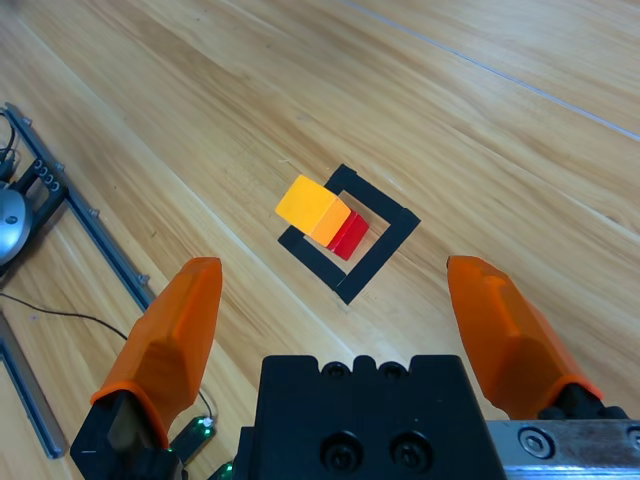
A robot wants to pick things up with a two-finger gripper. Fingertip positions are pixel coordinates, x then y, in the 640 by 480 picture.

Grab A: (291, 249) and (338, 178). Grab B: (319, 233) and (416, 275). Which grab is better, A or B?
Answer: A

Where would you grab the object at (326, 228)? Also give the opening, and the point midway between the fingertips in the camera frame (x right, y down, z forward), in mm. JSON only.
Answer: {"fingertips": [[297, 240], [337, 189]], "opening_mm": 56, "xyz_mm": [-2, -28, 338]}

